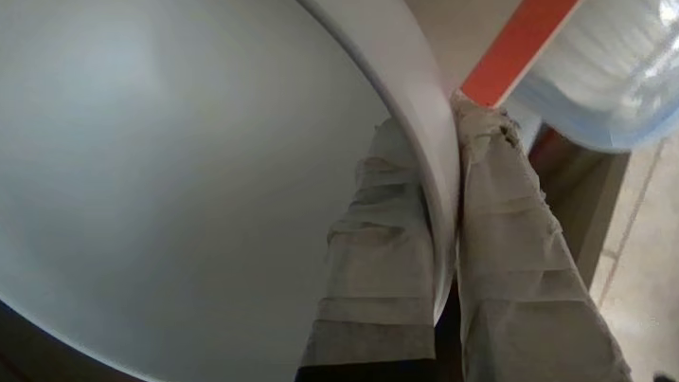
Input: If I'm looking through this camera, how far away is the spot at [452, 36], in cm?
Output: 14.2 cm
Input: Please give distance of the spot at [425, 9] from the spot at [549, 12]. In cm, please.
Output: 2.9 cm
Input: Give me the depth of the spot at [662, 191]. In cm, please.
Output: 64.0 cm
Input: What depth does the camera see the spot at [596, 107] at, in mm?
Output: 328 mm
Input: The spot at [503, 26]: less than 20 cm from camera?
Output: yep
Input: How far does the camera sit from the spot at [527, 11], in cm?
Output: 13.1 cm
